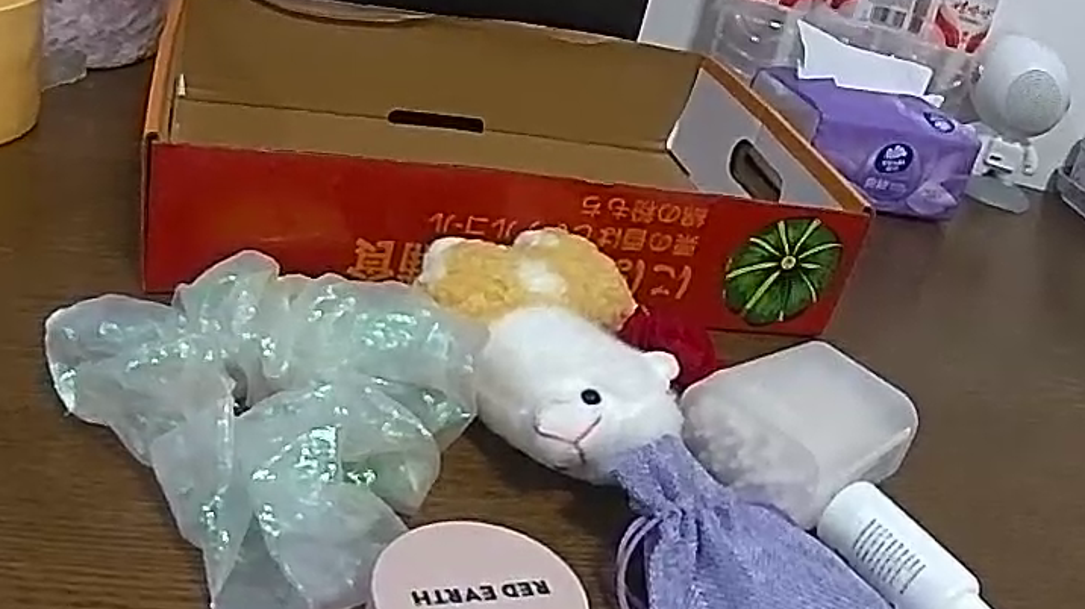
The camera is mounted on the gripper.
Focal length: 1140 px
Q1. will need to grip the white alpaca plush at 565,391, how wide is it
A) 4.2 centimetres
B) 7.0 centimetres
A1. B

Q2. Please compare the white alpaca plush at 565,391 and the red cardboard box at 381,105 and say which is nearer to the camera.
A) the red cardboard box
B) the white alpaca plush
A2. B

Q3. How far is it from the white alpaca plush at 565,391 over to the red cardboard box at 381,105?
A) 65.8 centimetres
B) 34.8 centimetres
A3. B

